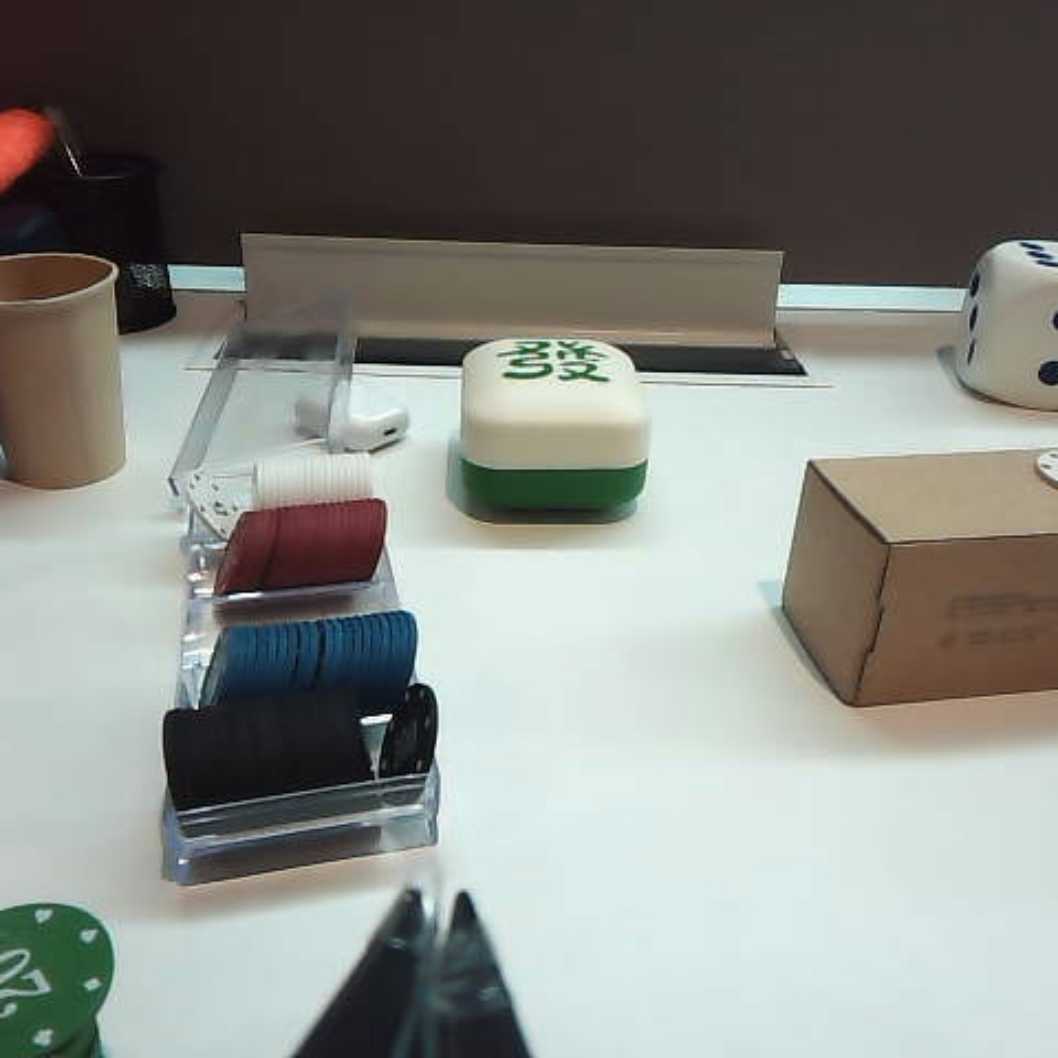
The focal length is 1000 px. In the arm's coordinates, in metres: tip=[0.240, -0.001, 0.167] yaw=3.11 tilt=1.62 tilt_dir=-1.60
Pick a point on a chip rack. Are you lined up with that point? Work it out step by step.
Chip rack: pixel (303, 728)
Spot straight below the gripper: below the image
Error right in the image ≈ -0.055 m
Error up in the image ≈ 0.156 m
Image right, in the arm's axes = (cos(yaw), sin(yaw)) = (cos(3.11), sin(3.11)) = (-1.000, 0.032)
Image up, in the arm's axes = (-sin(yaw), cos(yaw)) = (-0.032, -1.000)
Move = error right × image right + error up × image up = -0.055 × (-1.000, 0.032) + 0.156 × (-0.032, -1.000) = (0.050, -0.158) m
Goal = tip + move = (0.240, -0.001) + (0.050, -0.158) = (0.290, -0.159) m
Distance to move = √(0.050² + (-0.158)²) = 0.166 m
Lined up (within 0.02 m)? 0.166 ≥ 0.02, so no
